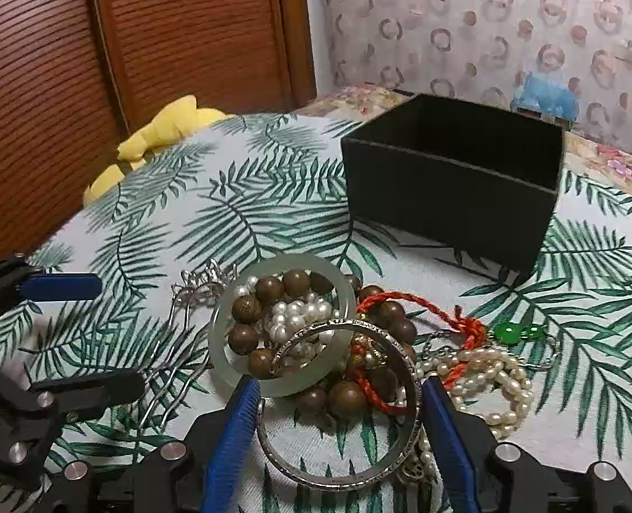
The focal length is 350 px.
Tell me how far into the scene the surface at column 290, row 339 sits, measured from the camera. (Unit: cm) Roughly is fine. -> About 14 cm.
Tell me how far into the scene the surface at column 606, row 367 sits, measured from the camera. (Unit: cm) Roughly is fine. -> About 12 cm.
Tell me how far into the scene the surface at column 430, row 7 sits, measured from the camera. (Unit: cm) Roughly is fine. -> About 155 cm.
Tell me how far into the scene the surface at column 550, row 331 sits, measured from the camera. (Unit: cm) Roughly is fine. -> About 15 cm.
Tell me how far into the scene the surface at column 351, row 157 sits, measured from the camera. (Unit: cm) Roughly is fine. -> About 20 cm.
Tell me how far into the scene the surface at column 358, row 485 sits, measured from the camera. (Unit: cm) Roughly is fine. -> About 10 cm.
